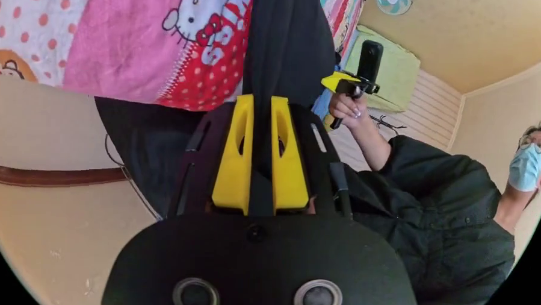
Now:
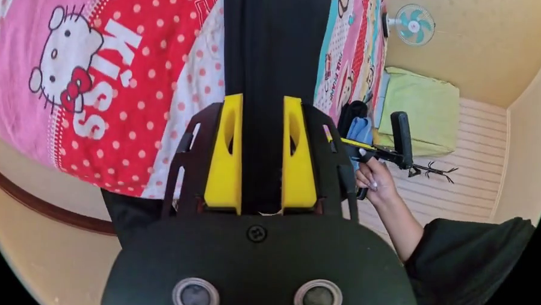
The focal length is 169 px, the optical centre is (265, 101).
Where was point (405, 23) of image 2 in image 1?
out of view
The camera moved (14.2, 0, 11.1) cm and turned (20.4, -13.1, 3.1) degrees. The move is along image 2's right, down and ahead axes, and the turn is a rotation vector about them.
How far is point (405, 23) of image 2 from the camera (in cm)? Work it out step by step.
Same point in image 1: out of view, so can't triangulate
Depth by eye ≈ 92.2 cm
